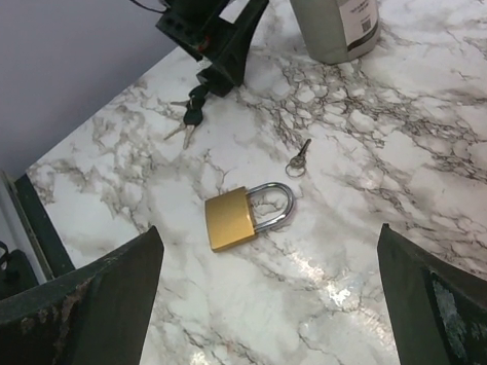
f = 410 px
The straight-line distance between the gripper tips and the brass padlock is 29.8 centimetres.
